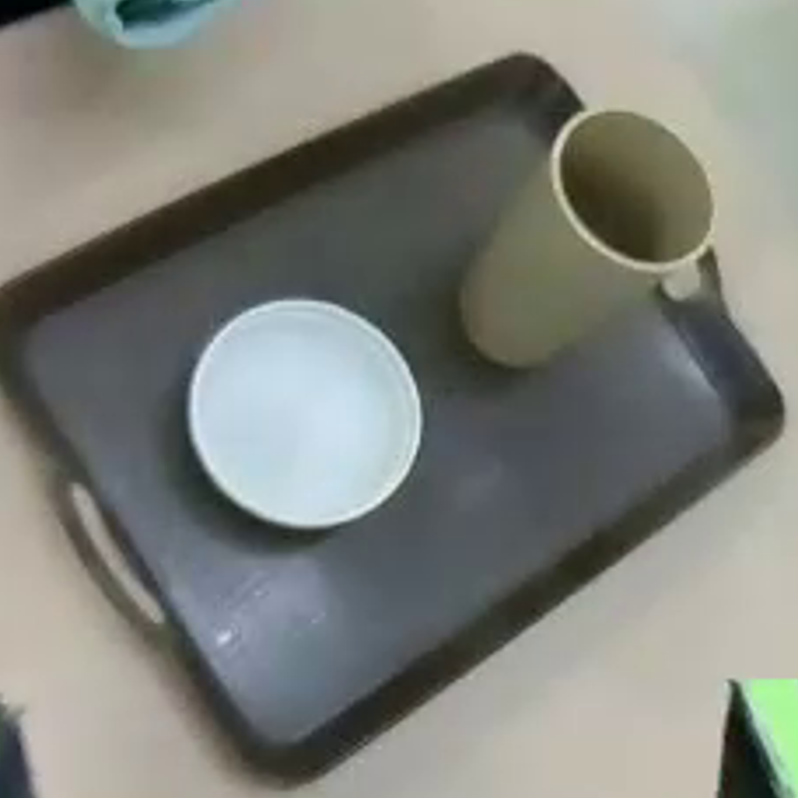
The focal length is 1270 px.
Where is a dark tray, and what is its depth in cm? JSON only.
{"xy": [309, 638], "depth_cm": 62.1}
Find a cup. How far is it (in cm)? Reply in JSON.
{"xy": [638, 211], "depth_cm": 64.3}
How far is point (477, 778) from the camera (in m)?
0.631
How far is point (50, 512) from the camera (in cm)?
60.1
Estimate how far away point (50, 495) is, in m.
0.605
